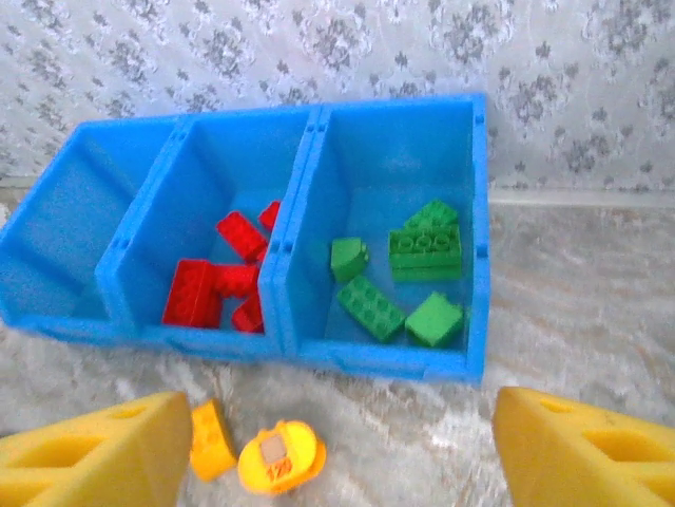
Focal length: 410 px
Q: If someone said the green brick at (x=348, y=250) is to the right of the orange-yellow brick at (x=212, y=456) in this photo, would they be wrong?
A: No.
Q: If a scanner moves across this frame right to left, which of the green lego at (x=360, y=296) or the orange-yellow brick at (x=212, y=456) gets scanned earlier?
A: The green lego.
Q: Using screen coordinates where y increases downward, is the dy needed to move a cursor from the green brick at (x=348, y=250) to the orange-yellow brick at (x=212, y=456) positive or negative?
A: Positive.
